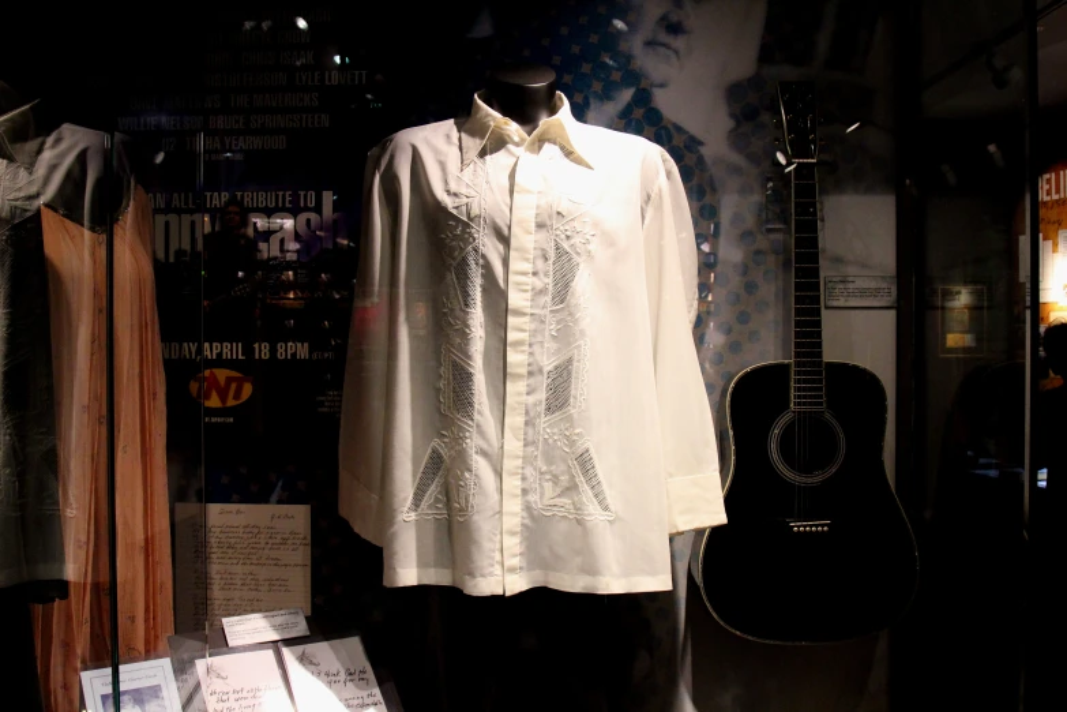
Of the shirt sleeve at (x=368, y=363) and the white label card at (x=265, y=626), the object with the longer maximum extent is the shirt sleeve.
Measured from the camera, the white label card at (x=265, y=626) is two hundred twelve centimetres away.
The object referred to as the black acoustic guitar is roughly ninety-one centimetres long.
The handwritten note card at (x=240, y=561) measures twenty-three centimetres across.
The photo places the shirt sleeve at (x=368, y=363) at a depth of one hundred ninety-nine centimetres.
